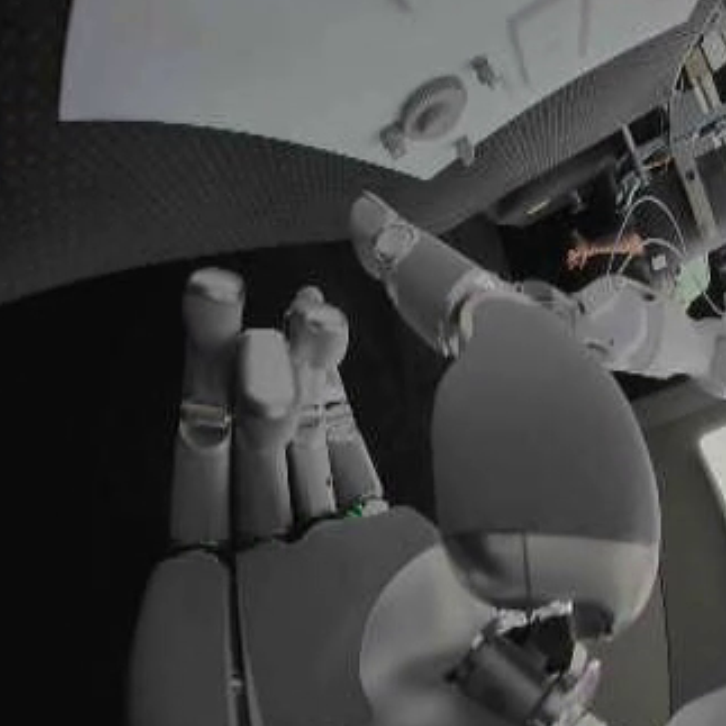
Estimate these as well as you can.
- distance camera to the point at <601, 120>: 37.6cm.
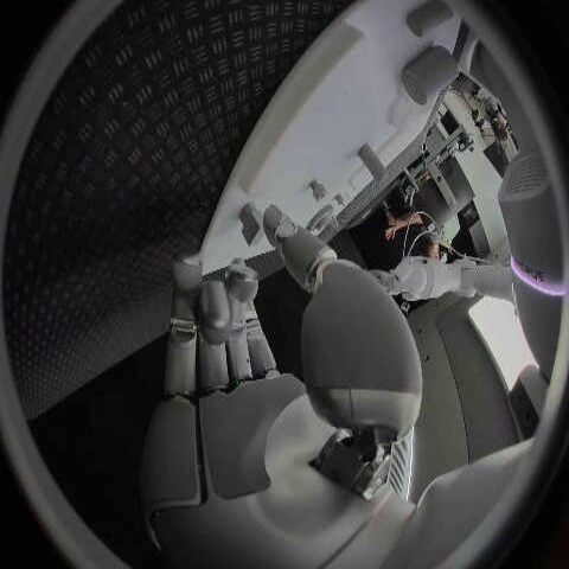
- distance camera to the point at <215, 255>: 16.0cm.
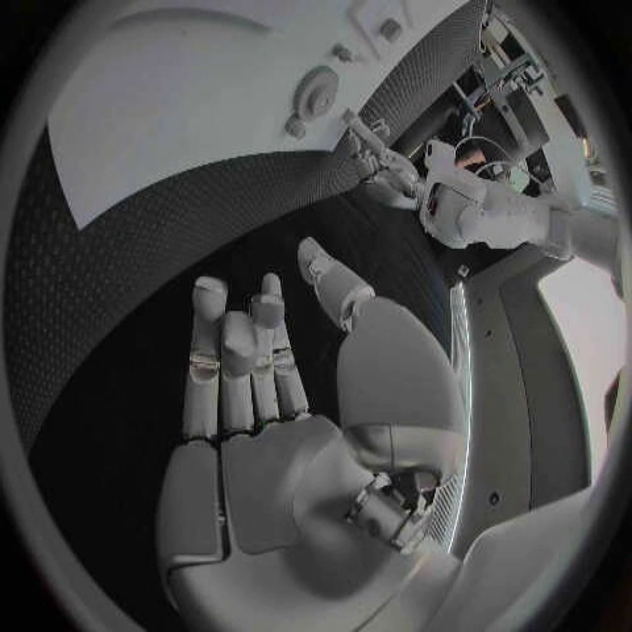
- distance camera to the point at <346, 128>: 26.0cm.
